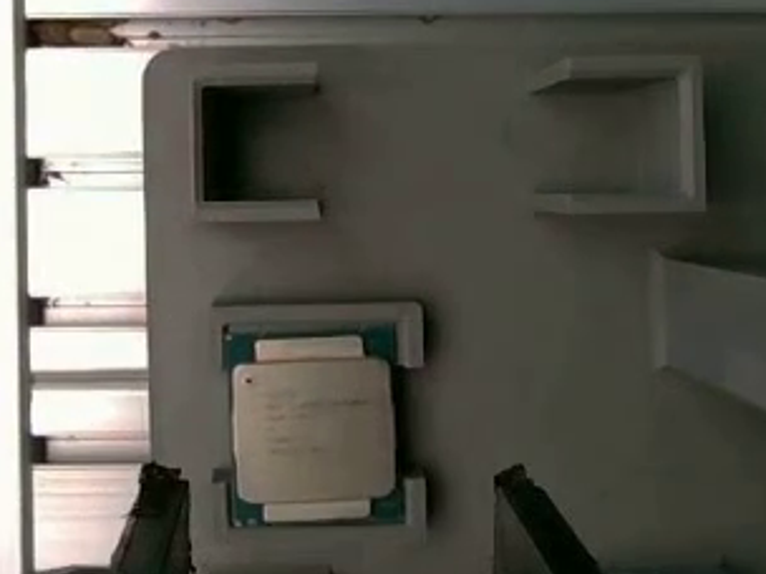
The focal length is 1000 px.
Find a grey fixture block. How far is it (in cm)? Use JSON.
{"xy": [631, 109], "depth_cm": 27.7}
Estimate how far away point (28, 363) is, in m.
0.287
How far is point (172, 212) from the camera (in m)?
0.280
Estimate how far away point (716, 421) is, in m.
0.280
